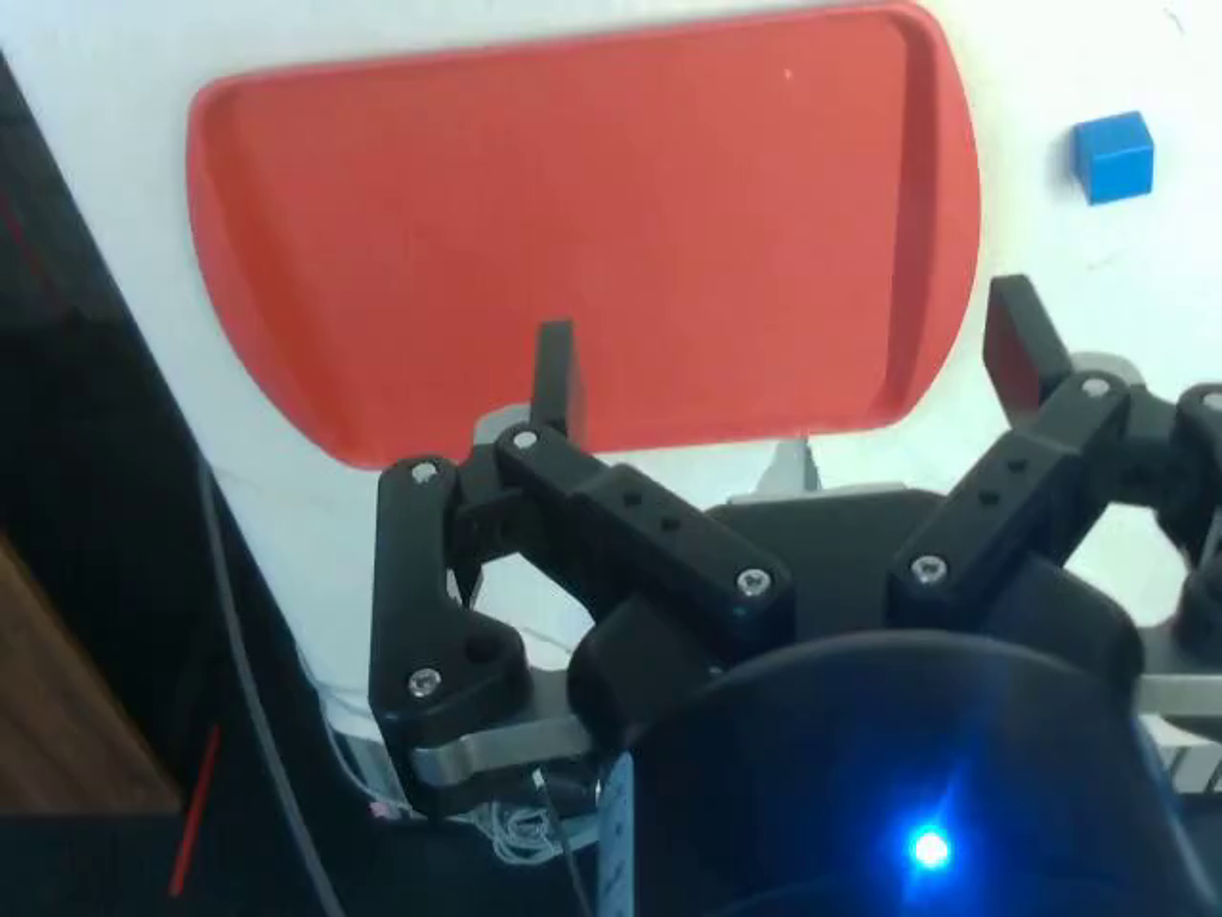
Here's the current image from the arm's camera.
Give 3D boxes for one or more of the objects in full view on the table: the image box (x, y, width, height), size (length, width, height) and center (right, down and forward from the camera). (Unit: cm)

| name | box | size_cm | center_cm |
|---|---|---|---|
| blue cube | [1073, 111, 82, 95] | [3.0, 2.8, 2.8] | [23.7, -14.3, 55.7] |

